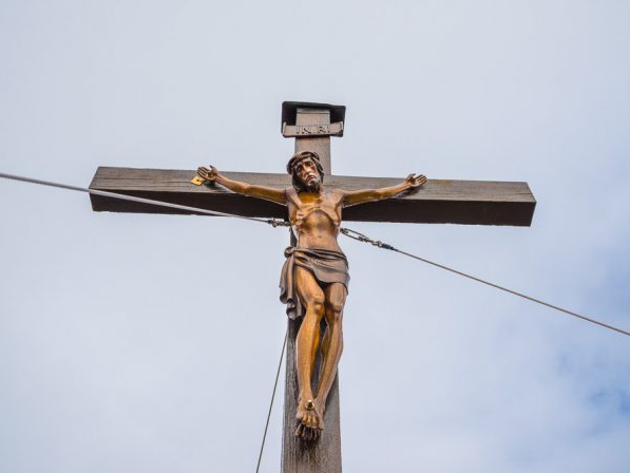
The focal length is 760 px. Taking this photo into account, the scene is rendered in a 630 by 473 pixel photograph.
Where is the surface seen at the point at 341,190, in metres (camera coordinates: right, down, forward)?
(0.15, -0.27, 4.41)

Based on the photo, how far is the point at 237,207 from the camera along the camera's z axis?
15.2ft

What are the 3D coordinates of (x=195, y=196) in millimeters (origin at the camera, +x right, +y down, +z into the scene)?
(-718, -238, 4550)

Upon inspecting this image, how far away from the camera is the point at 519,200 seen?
15.4 feet

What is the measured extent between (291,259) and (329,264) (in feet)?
0.64

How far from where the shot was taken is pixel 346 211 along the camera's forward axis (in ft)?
15.0

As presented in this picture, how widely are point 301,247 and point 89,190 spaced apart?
1.09 metres

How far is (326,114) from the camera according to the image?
4.95 metres

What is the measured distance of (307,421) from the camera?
10.8ft

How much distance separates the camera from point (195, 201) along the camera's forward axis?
4.58 meters

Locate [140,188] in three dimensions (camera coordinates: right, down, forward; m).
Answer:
(-1.05, -0.29, 4.56)

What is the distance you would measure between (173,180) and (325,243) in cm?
120

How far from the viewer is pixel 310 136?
4828 millimetres

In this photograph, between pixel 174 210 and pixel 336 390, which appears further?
pixel 174 210

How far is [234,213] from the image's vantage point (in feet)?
15.4

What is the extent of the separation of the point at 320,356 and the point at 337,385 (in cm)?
16

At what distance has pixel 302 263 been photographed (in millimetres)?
3761

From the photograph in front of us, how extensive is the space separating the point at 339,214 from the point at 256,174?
70 cm

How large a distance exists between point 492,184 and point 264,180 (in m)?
1.44

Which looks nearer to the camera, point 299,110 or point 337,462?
point 337,462
